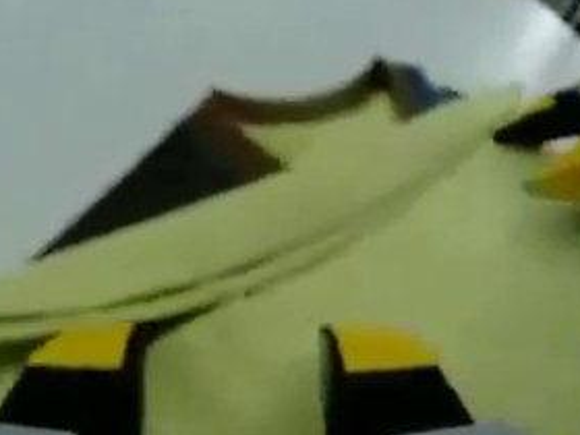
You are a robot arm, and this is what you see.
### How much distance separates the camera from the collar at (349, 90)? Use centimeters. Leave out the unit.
23.4

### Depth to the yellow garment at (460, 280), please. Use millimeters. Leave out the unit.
186

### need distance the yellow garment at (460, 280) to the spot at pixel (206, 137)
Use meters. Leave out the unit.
0.127

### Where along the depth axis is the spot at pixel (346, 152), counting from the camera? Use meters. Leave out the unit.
0.202

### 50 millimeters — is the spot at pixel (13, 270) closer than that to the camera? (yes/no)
no

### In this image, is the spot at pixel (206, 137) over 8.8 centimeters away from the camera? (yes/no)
yes

